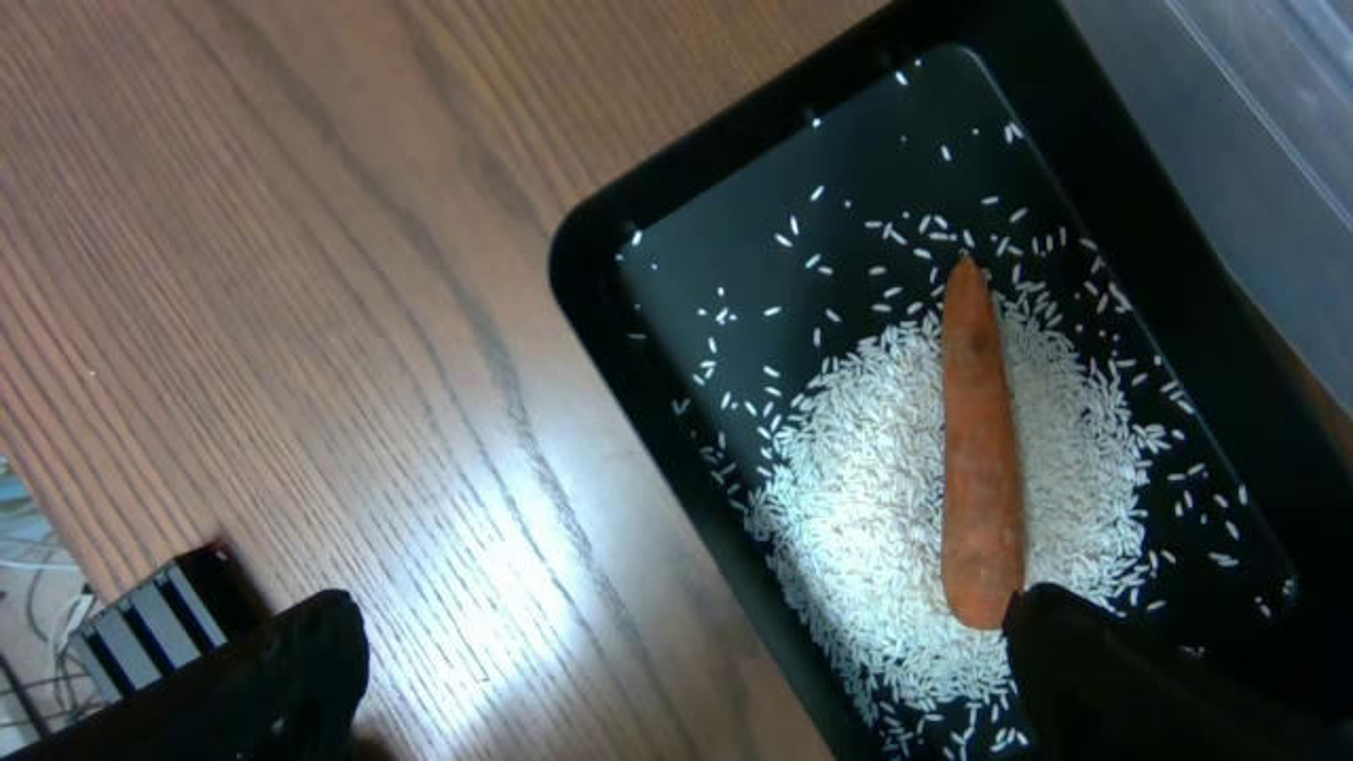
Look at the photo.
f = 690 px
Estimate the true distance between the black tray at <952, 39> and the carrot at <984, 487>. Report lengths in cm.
16.1
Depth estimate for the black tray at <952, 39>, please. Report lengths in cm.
24.7
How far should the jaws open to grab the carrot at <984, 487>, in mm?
23
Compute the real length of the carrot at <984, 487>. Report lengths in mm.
124
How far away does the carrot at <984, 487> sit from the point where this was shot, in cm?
23.3
